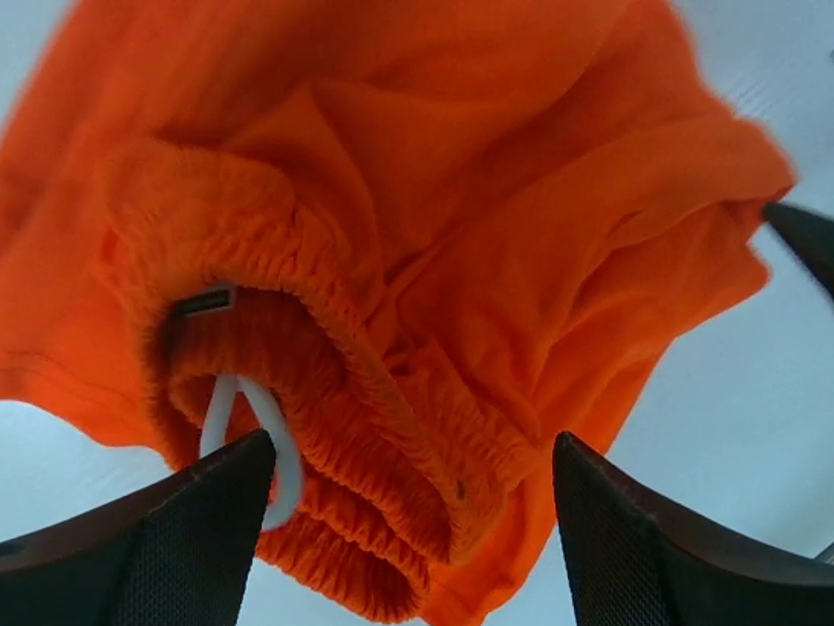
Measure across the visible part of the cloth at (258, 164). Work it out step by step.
Physical size ≈ 25.1 cm
Endpoints: (51, 47), (643, 383)
Size in the image = √((643 − 51)² + (383 − 47)²) = 681 px
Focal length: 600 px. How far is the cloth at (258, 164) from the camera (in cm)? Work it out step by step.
Distance = focal length × physical size ÷ size in the image = 600 × 25.1 ÷ 681 = 22.1 cm
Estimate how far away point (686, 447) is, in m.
0.325
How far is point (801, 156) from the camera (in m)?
0.278
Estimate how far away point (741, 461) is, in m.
0.343
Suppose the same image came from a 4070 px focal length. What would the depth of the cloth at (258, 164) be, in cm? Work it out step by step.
Distance = focal length × physical size ÷ size in the image = 4070 × 25.1 ÷ 681 = 150.0 cm
